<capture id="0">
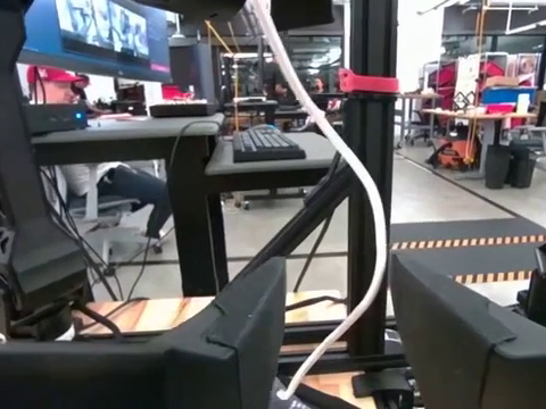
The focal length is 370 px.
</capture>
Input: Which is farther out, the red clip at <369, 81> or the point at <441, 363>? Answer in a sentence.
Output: Out of the red clip at <369, 81> and the point at <441, 363>, the one further from the camera is the red clip at <369, 81>.
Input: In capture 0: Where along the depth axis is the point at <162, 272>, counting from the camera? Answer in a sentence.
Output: Seen from the camera, the point at <162, 272> lies at a depth of 231 cm.
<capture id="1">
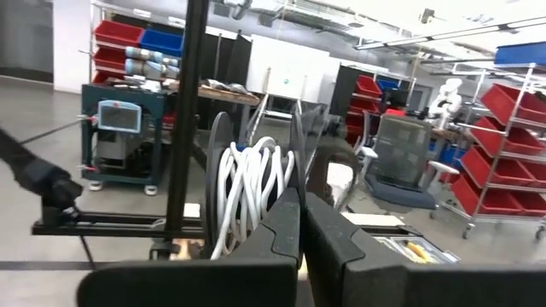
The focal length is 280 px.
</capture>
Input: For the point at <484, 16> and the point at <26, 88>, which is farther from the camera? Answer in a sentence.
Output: Between the point at <484, 16> and the point at <26, 88>, the more distant from the lens is the point at <26, 88>.
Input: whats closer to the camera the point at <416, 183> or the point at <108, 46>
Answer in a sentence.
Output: Depth-wise, of the point at <416, 183> and the point at <108, 46>, the nearer is the point at <416, 183>.
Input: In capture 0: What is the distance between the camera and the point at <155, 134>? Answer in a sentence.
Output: The distance from the camera to the point at <155, 134> is 75 cm.
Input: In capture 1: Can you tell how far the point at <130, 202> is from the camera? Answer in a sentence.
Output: The distance from the camera to the point at <130, 202> is 223 cm.
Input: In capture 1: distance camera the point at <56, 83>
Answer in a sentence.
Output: The point at <56, 83> is at a depth of 491 cm.
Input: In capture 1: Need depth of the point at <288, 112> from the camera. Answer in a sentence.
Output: The estimated depth of the point at <288, 112> from the camera is 521 cm.
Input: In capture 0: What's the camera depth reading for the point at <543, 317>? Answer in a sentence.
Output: The z-distance from the camera to the point at <543, 317> is 41 cm.
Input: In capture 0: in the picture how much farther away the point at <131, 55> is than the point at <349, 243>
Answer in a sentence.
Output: Taking the point at <349, 243> as the reference, the point at <131, 55> is farther away by 62 cm.
